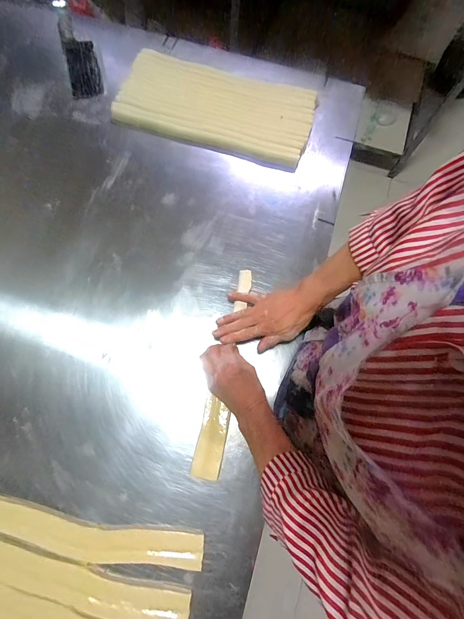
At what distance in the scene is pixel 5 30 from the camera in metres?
0.81

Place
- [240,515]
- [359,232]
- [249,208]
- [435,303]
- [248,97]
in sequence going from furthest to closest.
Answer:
1. [248,97]
2. [249,208]
3. [240,515]
4. [359,232]
5. [435,303]

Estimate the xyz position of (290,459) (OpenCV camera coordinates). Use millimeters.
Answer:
(69, 177, 340)

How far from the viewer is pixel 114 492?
1.465ft

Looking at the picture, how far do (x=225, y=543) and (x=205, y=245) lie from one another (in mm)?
505

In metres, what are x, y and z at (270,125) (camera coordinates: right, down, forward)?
(0.090, -0.427, 0.669)

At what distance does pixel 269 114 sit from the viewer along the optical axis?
67.4 cm

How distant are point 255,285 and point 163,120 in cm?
45.5

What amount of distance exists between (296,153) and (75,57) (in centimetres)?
60.7

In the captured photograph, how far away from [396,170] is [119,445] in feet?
6.43

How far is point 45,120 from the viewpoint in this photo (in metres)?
0.70

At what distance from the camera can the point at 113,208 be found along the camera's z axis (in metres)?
0.60

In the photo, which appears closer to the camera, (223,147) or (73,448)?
(73,448)

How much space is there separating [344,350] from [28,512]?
0.53 meters

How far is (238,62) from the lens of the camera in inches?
29.29

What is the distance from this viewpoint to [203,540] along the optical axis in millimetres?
430

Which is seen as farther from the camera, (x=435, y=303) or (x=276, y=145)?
(x=276, y=145)

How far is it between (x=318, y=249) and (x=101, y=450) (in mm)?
529

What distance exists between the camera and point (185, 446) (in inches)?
18.68

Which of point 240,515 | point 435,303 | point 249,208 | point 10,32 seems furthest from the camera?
point 10,32

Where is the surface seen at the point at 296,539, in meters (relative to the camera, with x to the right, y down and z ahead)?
(0.061, 0.217, 0.273)

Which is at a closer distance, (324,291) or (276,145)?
(324,291)

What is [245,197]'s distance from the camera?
628mm
